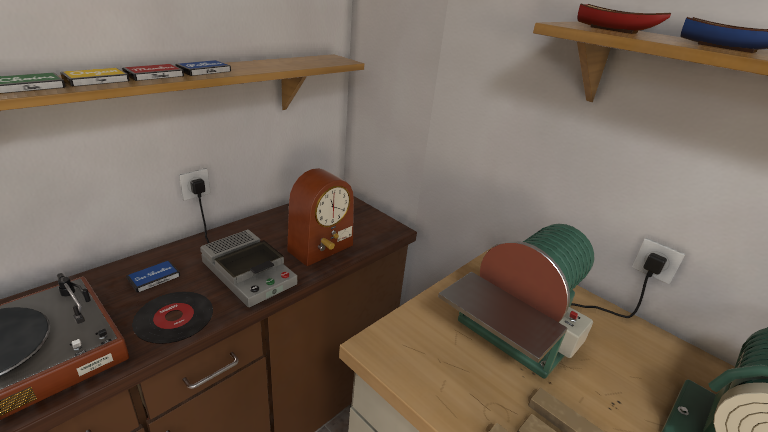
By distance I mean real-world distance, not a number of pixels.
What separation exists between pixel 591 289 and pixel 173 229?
1.194 m

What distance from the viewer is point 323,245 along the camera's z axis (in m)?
1.237

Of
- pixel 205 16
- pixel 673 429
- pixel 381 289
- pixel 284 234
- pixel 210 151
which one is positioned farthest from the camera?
pixel 381 289

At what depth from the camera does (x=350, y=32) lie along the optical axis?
1.466 metres

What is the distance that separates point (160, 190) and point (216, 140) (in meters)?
0.211

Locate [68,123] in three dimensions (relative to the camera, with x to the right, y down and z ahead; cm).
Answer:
(-72.8, -21.3, 100.0)

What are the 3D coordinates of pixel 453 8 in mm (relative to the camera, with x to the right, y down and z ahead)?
(188, -560, 1171)

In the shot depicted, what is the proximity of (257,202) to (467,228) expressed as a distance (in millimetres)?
709

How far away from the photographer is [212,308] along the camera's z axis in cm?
106.8

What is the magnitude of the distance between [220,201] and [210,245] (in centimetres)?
21.8

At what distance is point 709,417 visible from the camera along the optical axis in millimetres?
777

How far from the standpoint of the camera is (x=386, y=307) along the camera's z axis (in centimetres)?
158.2

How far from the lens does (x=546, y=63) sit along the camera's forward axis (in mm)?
1042

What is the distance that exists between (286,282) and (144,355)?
0.354 meters

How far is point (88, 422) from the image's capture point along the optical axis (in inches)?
35.03

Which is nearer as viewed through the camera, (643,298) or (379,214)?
(643,298)

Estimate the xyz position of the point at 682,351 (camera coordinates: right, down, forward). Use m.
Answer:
(0.671, 0.305, 0.976)

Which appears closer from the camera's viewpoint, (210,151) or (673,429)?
(673,429)

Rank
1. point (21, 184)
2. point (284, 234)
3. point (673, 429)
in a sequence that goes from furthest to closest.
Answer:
point (284, 234), point (21, 184), point (673, 429)

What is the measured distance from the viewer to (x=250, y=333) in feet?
3.689

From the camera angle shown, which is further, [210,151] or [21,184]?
[210,151]

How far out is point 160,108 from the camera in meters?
1.131

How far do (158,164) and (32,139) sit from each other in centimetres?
27.8
